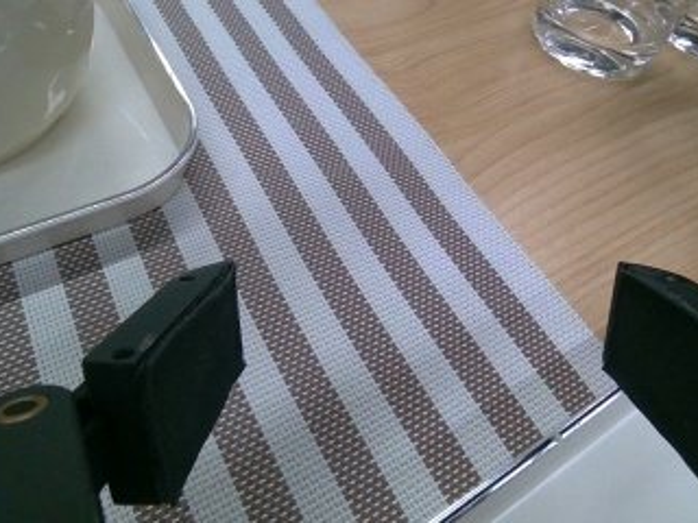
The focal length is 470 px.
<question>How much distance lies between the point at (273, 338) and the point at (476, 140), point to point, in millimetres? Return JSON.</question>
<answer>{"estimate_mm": 117}</answer>
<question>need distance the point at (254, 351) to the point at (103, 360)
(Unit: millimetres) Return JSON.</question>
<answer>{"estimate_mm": 76}</answer>
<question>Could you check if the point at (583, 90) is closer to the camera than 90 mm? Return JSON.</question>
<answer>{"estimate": false}</answer>
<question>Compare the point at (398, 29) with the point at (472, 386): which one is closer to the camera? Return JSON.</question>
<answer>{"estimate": "point at (472, 386)"}</answer>
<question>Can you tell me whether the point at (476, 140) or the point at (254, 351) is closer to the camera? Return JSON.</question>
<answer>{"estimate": "point at (254, 351)"}</answer>
